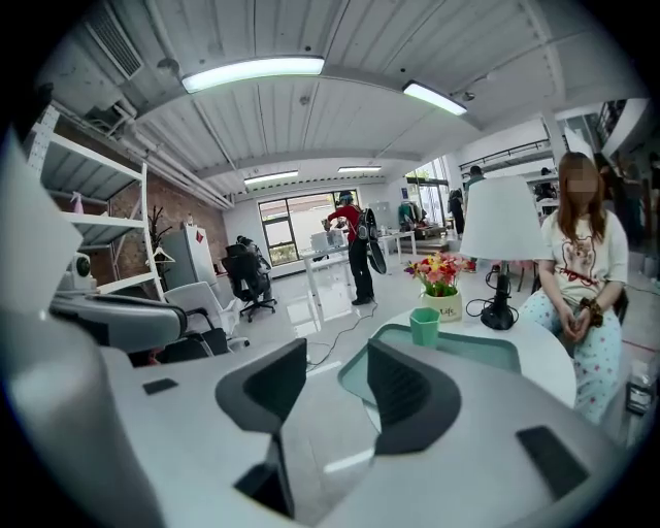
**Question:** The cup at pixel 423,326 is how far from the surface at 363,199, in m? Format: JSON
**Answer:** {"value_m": 5.16}

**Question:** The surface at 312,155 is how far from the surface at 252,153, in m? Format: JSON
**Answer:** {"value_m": 1.24}

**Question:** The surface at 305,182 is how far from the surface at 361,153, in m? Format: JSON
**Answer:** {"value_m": 2.01}

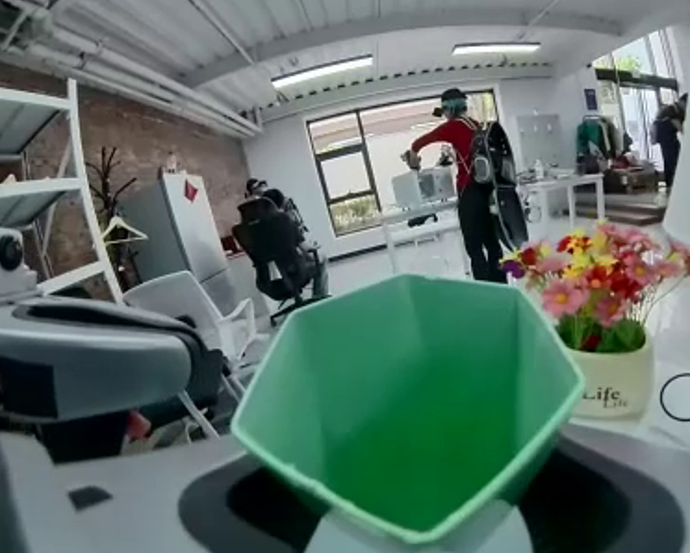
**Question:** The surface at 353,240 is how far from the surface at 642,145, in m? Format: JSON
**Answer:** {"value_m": 6.33}

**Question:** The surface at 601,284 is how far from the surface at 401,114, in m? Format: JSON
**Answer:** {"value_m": 5.10}

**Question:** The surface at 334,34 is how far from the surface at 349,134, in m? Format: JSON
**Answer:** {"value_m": 2.11}

